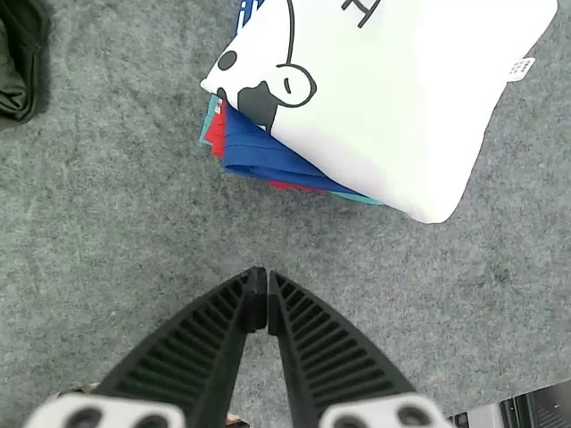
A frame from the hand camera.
- What's the range from the camera to the white shirt located at column 401, row 80 in centimetres?
- 21.2 cm
- What's the camera's distance to point column 109, row 32 in centimetres?
- 24.5 cm
- please estimate depth for point column 384, row 14
In centimetres, please.
- 22.5 cm
